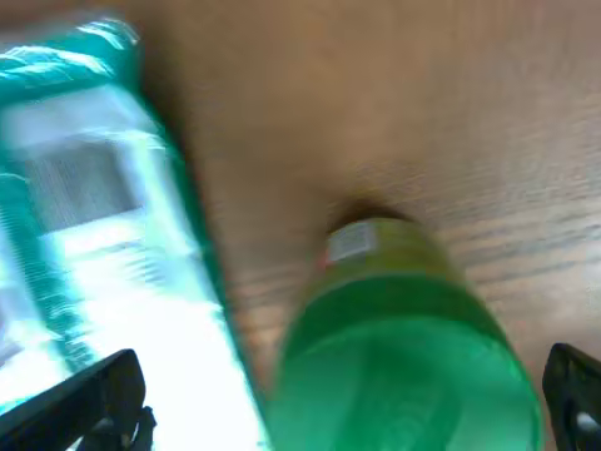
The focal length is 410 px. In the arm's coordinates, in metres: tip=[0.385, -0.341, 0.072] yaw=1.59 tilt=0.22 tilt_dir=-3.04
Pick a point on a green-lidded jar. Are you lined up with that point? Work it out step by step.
Green-lidded jar: at (402, 351)
Where the gripper would land: (342, 370)
Error right in the image ≈ 0.014 m
Error up in the image ≈ 0.008 m
Image right, in the arm's axes = (cos(yaw), sin(yaw)) = (cos(1.59), sin(1.59)) = (-0.019, 1.000)
Image up, in the arm's axes = (-sin(yaw), cos(yaw)) = (-1.000, -0.019)
Move = error right · image right + error up · image up = 0.014 · (-0.019, 1.000) + 0.008 · (-1.000, -0.019) = (-0.008, 0.014) m
Goal = tip + move = (0.385, -0.341) + (-0.008, 0.014) = (0.377, -0.327) m
Distance to move = √((-0.008)² + 0.014²) = 0.016 m
Lined up (within 0.02 m)? 0.016 < 0.02, so yes
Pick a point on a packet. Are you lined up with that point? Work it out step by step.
Packet: at (59, 226)
Where the gripper would land: (342, 370)
Error right in the image ≈ -0.110 m
Error up in the image ≈ 0.018 m
Image right, in the arm's axes = (cos(yaw), sin(yaw)) = (cos(1.59), sin(1.59)) = (-0.019, 1.000)
Image up, in the arm's axes = (-sin(yaw), cos(yaw)) = (-1.000, -0.019)
Move = error right · image right + error up · image up = -0.110 · (-0.019, 1.000) + 0.018 · (-1.000, -0.019) = (-0.016, -0.110) m
Goal = tip + move = (0.385, -0.341) + (-0.016, -0.110) = (0.369, -0.451) m
Distance to move = √((-0.016)² + (-0.110)²) = 0.111 m
Lined up (within 0.02 m)? 0.111 ≥ 0.02, so no
